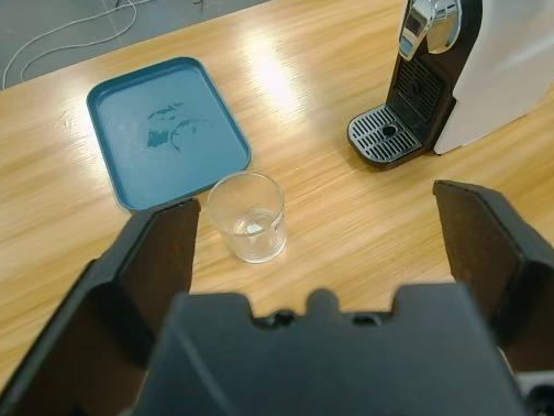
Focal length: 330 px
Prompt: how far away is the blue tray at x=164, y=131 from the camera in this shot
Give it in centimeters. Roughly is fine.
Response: 47 cm

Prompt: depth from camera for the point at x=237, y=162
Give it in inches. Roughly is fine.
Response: 17 in

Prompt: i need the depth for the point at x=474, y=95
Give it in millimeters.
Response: 331 mm

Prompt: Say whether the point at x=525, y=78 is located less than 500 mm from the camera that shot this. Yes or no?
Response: Yes

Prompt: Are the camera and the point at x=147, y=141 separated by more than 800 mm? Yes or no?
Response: No

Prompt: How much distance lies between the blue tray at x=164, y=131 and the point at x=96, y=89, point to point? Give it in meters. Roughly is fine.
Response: 0.13 m

